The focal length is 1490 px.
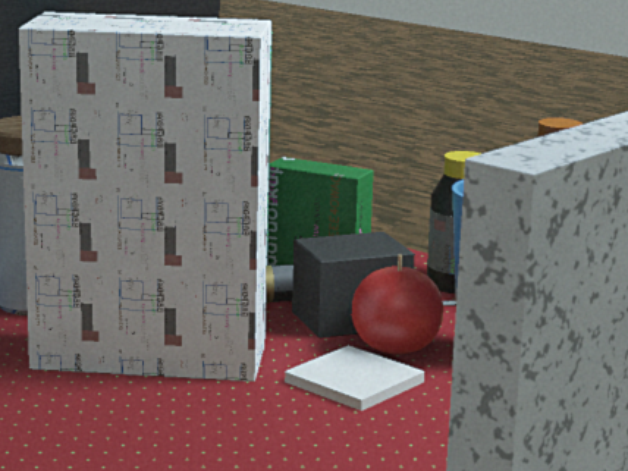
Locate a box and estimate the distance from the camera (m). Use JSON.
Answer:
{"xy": [145, 194], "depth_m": 0.891}

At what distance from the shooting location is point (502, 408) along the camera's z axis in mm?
376

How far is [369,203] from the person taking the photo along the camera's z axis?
3.586 feet

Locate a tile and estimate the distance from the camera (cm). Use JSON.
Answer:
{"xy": [354, 377], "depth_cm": 91.5}

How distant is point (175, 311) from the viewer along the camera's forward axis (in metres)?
0.912

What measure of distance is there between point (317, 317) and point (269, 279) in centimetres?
6.8

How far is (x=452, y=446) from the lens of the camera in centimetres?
38.9

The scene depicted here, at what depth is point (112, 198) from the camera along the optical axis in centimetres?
89.3

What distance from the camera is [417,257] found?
1.169m

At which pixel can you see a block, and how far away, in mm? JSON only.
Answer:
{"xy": [338, 276], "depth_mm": 987}

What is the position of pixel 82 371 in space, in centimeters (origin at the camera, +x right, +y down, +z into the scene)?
(-14.5, 8.5, 92.9)

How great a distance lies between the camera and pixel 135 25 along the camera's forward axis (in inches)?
34.77

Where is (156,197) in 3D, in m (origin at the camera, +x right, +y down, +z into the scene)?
(-0.095, -0.023, 0.891)

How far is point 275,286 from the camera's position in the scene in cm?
104.7
